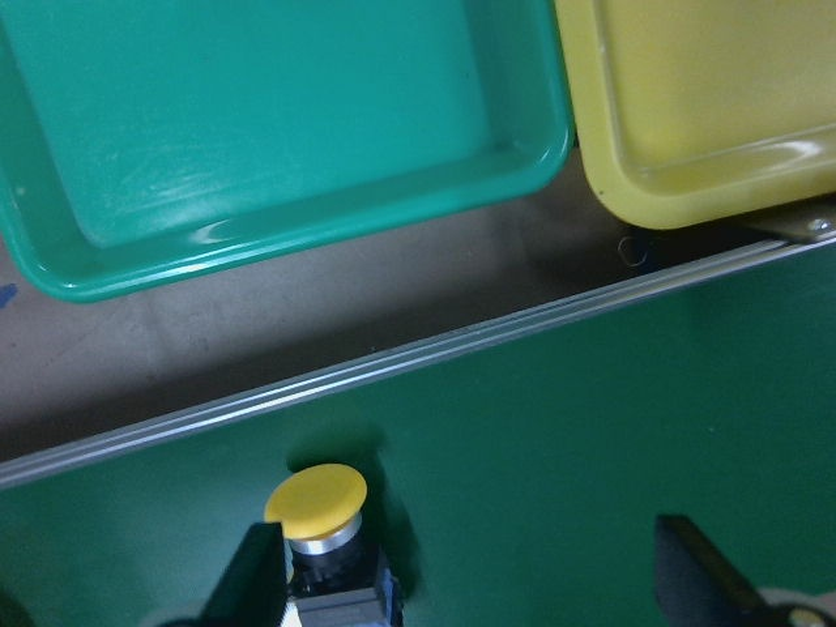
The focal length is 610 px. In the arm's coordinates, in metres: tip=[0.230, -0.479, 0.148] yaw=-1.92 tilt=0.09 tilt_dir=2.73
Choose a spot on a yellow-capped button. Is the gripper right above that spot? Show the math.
Yellow-capped button: at (318, 502)
Spot straight below the gripper: (452, 420)
Gap right in the picture ≈ -0.050 m
Gap up in the picture ≈ -0.023 m
Picture right, in the arm's axes = (cos(yaw), sin(yaw)) = (cos(-1.92), sin(-1.92)) = (-0.342, -0.940)
Picture up, in the arm's axes = (-sin(yaw), cos(yaw)) = (0.940, -0.342)
Move = gap right * picture right + gap up * picture up = -0.050 * (-0.342, -0.940) + (-0.023) * (0.940, -0.342) = (-0.005, 0.055) m
Goal = tip + move = (0.230, -0.479) + (-0.005, 0.055) = (0.225, -0.424) m
Distance to move = sqrt((-0.005)^2 + 0.055^2) = 0.055 m
Lined up (within 0.02 m)? 0.055 >= 0.02, so no
